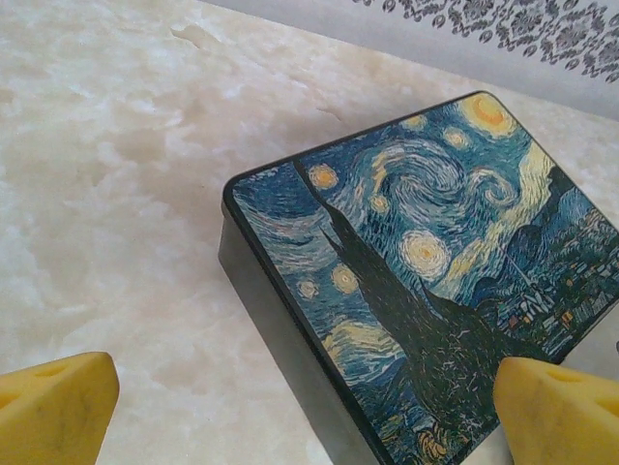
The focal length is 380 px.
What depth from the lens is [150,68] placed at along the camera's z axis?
0.340 meters

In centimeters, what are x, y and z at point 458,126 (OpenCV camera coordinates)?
(11.4, -8.0, 27.7)

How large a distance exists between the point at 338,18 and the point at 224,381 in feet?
1.279

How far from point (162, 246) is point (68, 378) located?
20.2cm

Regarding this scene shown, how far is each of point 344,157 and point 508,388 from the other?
6.73 inches

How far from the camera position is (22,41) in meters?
0.319

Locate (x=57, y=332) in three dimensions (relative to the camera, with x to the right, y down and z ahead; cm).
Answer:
(-15.0, 5.9, 23.1)

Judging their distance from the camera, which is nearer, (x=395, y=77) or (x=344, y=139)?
(x=344, y=139)

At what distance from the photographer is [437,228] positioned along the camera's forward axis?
229 mm

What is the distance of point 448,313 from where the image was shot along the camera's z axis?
0.675ft

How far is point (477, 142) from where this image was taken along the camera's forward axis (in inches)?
10.77

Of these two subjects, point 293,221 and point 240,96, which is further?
point 240,96

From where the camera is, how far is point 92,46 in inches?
13.21

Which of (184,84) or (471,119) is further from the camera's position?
(184,84)

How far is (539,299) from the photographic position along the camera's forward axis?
225mm

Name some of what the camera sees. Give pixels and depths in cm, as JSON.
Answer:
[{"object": "tin", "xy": [426, 281], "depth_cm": 21.1}]

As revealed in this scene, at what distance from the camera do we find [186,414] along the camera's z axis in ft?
0.750
